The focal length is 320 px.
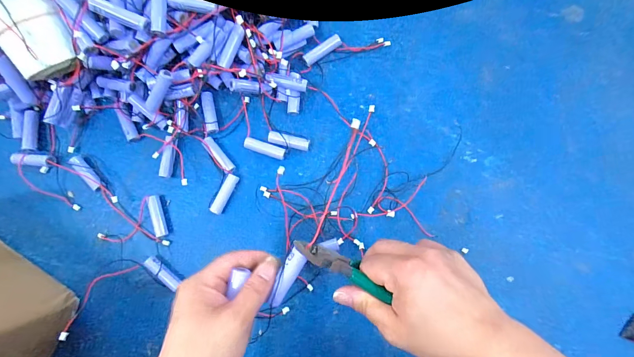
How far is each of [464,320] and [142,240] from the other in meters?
0.354

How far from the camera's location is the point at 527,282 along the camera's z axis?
14.18 inches

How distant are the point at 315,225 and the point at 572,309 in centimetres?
30.3

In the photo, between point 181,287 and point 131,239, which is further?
point 131,239

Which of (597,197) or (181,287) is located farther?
(597,197)

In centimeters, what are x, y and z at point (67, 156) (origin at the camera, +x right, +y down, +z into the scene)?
(-30.5, -2.6, 38.5)

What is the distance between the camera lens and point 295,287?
1.195ft

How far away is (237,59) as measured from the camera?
36.3cm

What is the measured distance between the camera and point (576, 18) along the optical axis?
385 mm

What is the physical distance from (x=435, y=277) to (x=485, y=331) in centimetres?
4.1

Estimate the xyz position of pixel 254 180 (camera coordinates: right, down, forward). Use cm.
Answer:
(-7.6, 0.3, 38.1)

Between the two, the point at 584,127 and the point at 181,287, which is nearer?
the point at 181,287

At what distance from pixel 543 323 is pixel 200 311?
36.6cm

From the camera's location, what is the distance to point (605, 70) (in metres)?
0.382

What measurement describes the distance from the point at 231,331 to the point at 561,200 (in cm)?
38.2

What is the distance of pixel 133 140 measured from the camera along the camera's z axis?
38.5 cm

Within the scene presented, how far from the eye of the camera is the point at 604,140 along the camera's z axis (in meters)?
0.370

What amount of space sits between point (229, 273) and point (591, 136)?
1.407 feet

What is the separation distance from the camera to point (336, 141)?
1.248 ft

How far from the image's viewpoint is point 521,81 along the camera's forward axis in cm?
38.0

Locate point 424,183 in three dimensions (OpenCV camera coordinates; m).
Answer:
(0.125, 0.005, 0.367)
